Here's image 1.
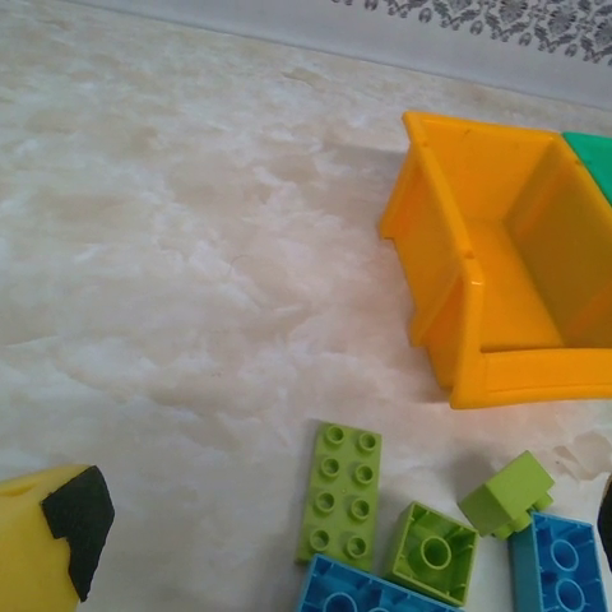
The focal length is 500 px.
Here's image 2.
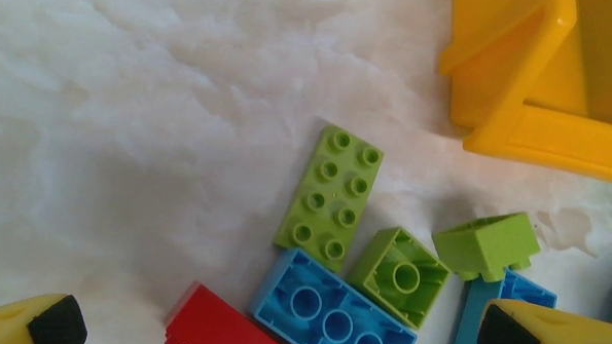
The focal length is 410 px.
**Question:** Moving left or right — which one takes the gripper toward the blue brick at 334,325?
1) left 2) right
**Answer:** 2) right

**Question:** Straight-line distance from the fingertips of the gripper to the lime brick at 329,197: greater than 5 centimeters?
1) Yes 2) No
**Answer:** 1) Yes

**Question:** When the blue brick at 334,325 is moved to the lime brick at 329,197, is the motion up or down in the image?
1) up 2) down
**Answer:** 1) up

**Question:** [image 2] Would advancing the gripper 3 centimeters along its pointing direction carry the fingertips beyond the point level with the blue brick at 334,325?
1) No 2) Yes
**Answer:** 1) No

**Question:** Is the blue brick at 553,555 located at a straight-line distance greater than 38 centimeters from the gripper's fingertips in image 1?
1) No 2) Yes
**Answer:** 1) No

